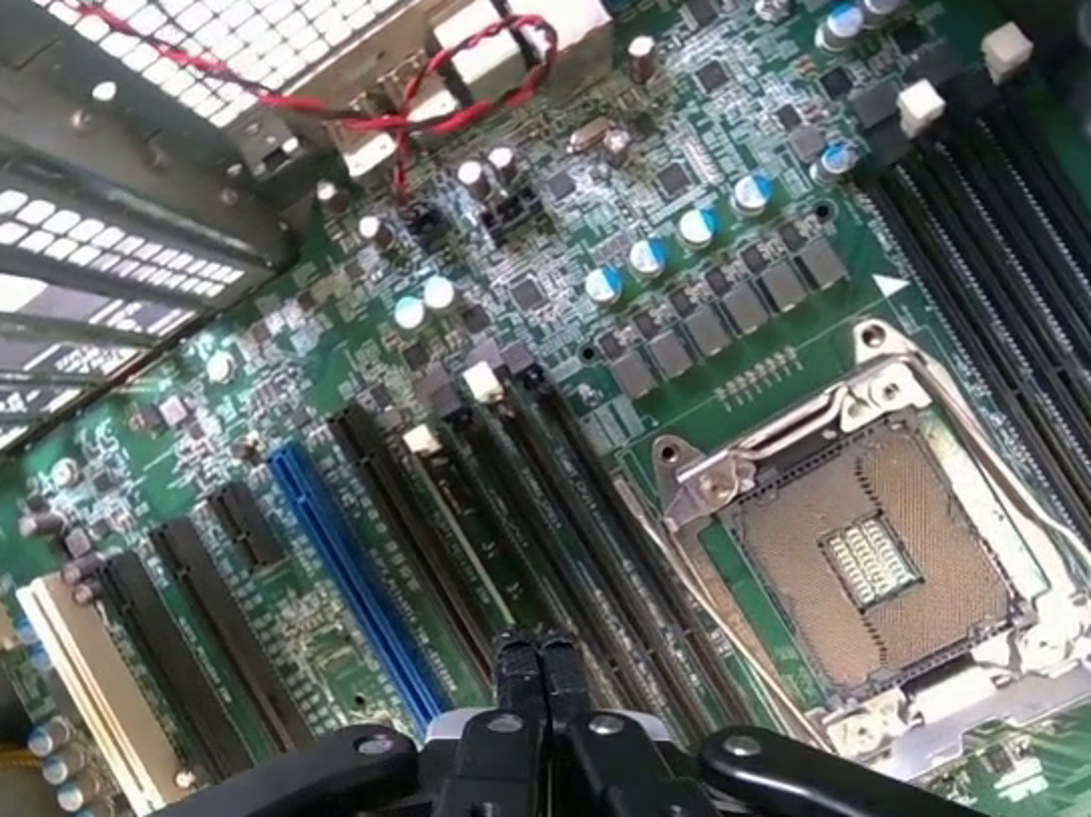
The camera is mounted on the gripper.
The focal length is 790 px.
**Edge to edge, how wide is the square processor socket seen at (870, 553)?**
The breadth of the square processor socket seen at (870, 553) is about 48 mm.

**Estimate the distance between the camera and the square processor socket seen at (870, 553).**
The square processor socket seen at (870, 553) appears at a camera distance of 192 mm.

